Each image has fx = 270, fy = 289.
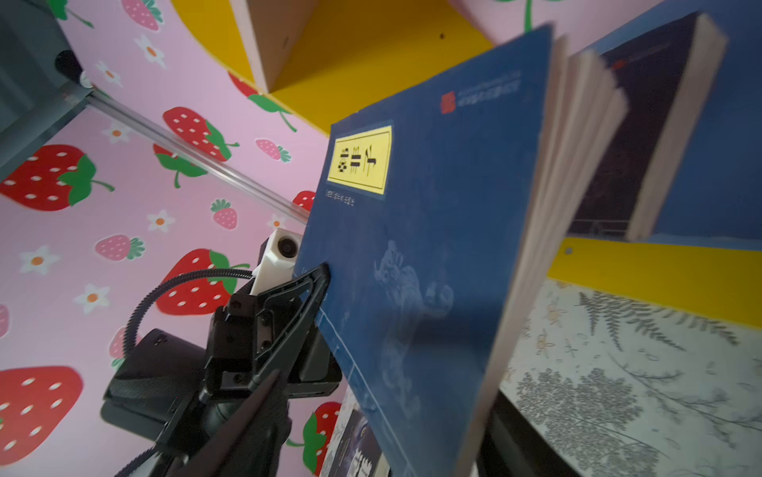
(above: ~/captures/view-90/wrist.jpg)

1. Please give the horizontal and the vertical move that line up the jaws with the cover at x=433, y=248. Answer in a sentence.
The offset is 22 mm right and 38 mm up.
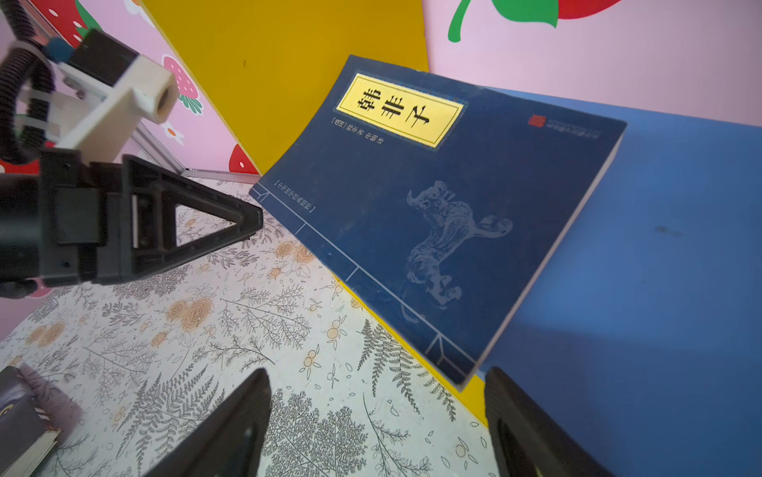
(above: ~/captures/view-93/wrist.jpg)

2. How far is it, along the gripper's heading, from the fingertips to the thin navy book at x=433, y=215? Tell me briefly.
63 mm more.
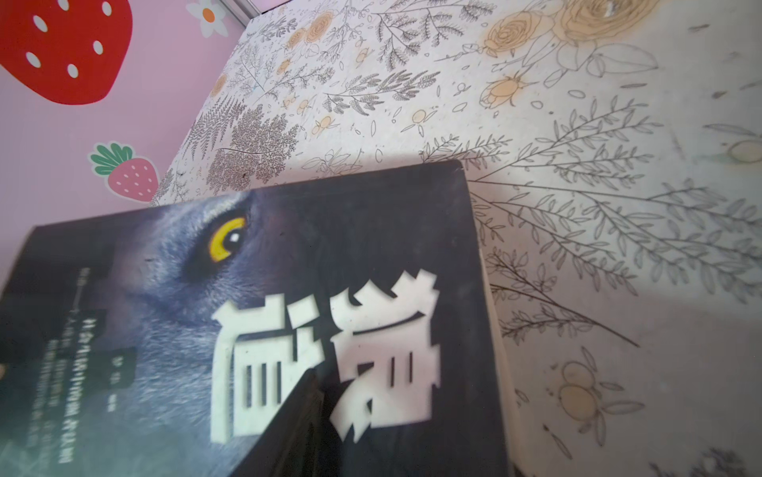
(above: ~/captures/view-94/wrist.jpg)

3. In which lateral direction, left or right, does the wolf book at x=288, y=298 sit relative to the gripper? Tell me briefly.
From what I can see, left.
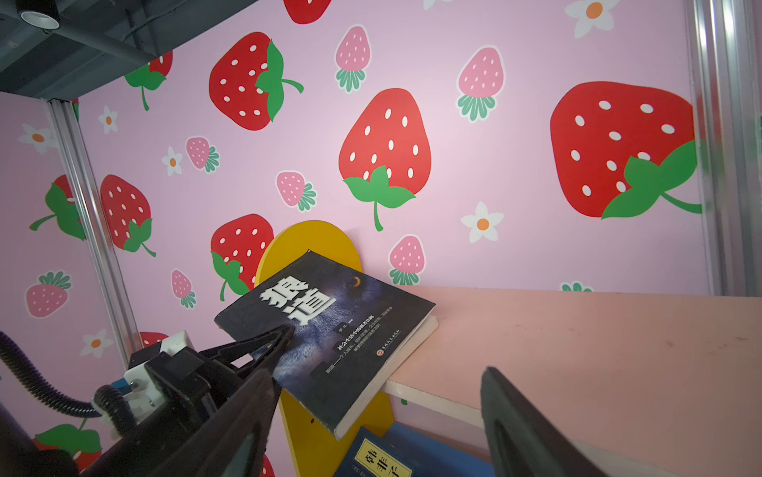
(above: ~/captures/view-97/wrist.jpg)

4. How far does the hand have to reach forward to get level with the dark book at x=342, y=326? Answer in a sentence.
That'd be 137 mm.
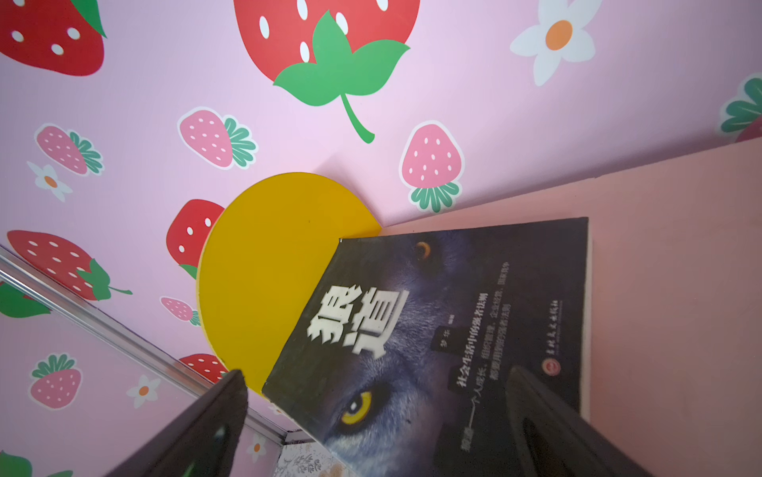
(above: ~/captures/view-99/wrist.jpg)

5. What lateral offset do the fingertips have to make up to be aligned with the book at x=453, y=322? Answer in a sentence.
My estimate is 44 mm right.
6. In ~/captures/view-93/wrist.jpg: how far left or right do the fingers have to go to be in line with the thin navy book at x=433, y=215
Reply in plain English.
30 mm right to line up with the thin navy book at x=433, y=215.
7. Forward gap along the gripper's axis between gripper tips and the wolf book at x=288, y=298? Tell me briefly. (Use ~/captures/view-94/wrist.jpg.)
About 26 mm along the axis.
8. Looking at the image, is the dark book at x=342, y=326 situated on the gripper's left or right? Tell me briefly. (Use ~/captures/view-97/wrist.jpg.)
Left, no doubt.
